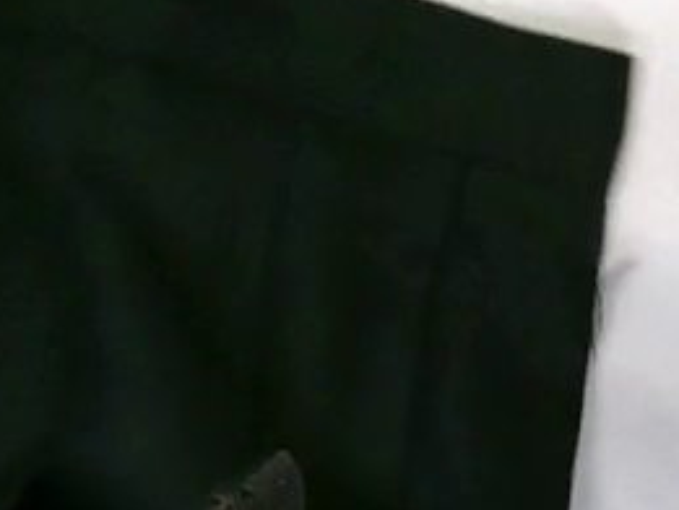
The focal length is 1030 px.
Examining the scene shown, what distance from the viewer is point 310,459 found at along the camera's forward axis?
10.21 inches

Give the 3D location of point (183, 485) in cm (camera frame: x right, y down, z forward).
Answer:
(-3.7, 5.7, 25.9)

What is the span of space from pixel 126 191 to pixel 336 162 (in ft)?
0.163

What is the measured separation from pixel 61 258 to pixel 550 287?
0.385 ft

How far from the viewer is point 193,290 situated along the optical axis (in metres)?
0.257

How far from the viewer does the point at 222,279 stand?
10.05 inches

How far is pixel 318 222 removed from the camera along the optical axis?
0.250 metres

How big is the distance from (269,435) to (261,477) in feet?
0.428

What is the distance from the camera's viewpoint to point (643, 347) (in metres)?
0.249

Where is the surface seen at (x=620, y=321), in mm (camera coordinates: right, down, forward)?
(70, 16, 249)

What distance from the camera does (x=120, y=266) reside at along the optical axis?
0.849 ft

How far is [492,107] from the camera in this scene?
9.53 inches

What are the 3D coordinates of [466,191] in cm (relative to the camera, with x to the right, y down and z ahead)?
(3.1, -1.5, 24.6)

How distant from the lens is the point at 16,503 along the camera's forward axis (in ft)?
0.888

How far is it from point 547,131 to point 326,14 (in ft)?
0.189

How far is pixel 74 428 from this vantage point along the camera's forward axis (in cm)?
26.6

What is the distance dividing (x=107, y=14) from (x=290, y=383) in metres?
0.094
